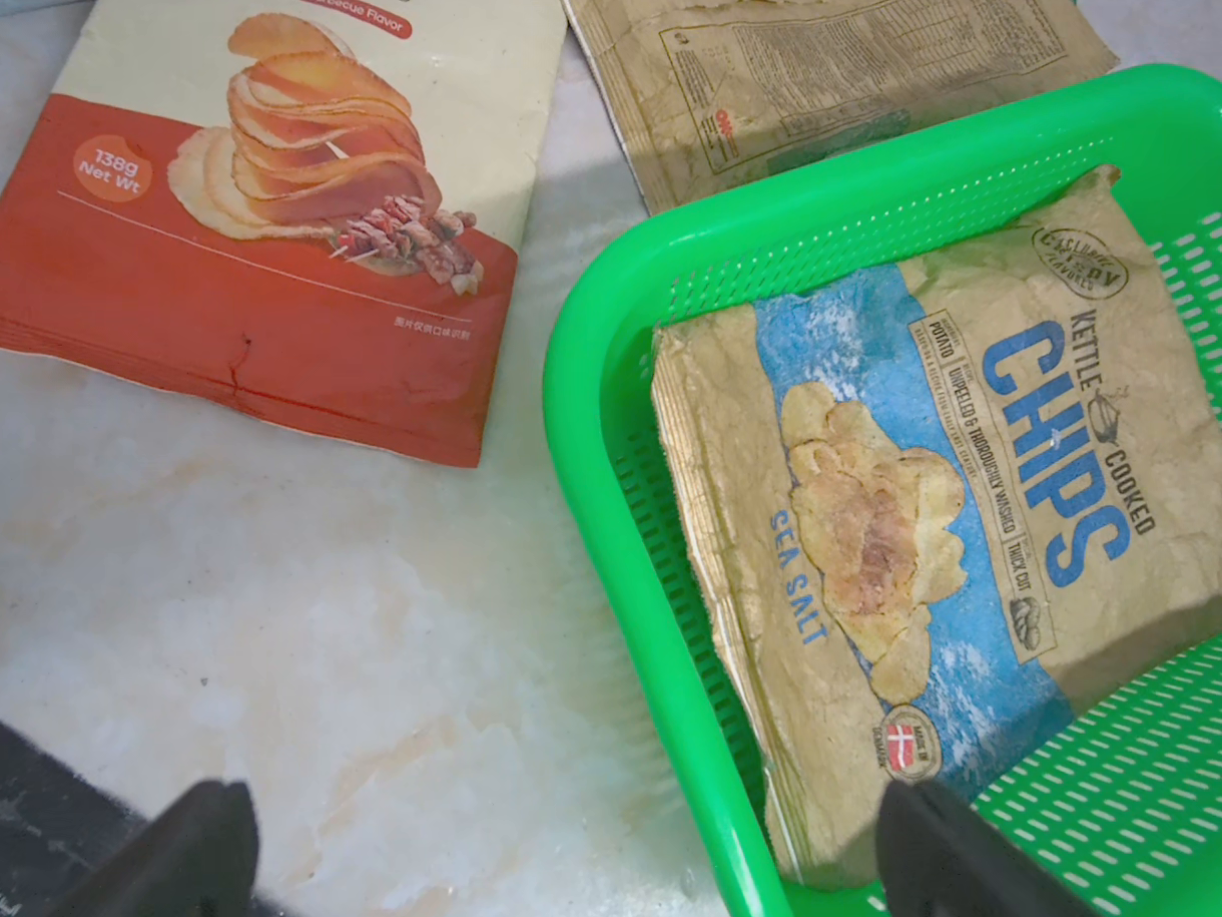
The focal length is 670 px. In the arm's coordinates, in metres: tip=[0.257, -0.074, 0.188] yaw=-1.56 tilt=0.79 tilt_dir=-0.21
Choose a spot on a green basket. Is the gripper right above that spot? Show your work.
Green basket: at (1187, 806)
Going straight down, the gripper lands at: (450, 695)
Offset right in the image: about 0.255 m
Offset up in the image: about -0.035 m
Image right, in the arm's axes = (cos(yaw), sin(yaw)) = (cos(-1.56), sin(-1.56)) = (0.011, -1.000)
Image up, in the arm's axes = (-sin(yaw), cos(yaw)) = (1.000, 0.011)
Move = offset right * image right + offset up * image up = 0.255 * (0.011, -1.000) + (-0.035) * (1.000, 0.011) = (-0.032, -0.255) m
Target = tip + move = (0.257, -0.074) + (-0.032, -0.255) = (0.225, -0.329) m
Length of the move = sqrt((-0.032)^2 + (-0.255)^2) = 0.257 m
Lined up (within 0.02 m)? 0.257 >= 0.02, so no
